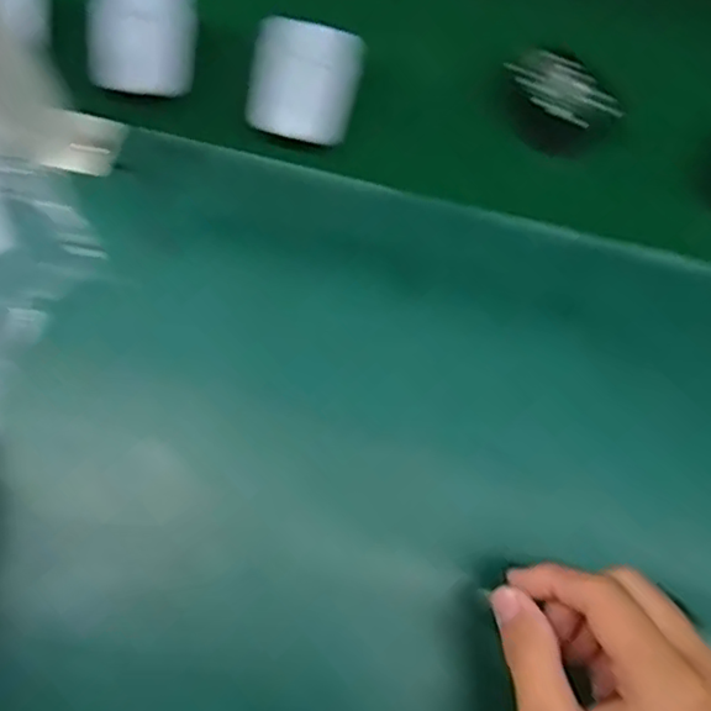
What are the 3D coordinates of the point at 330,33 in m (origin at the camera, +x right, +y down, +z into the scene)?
(-0.015, -0.192, 0.428)

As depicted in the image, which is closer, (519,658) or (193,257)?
(519,658)

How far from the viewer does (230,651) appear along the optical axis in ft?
1.394

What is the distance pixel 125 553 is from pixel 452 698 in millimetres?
204

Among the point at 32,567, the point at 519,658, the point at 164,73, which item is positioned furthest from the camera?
the point at 164,73

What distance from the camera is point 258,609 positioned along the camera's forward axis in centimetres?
43.5

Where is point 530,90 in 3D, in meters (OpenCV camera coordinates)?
(0.107, -0.163, 0.445)

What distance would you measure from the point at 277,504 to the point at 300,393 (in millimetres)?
71

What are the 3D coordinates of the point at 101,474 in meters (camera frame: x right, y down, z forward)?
(-0.149, 0.070, 0.418)

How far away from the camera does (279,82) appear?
1.401 ft

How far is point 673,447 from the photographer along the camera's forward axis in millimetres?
419

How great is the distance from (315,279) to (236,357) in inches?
2.71

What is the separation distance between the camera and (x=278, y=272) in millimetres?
440

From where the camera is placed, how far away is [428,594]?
0.434 m

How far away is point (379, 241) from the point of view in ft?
1.466

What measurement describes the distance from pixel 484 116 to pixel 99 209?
0.387 m

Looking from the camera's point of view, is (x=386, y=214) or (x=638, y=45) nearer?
(x=386, y=214)

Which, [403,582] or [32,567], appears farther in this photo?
[403,582]

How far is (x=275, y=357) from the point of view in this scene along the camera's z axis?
17.77 inches

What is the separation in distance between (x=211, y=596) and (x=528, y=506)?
19.8 centimetres

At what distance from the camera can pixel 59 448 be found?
40.7 cm

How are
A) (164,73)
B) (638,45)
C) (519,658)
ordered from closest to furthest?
(519,658), (164,73), (638,45)

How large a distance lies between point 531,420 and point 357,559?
13.8 cm
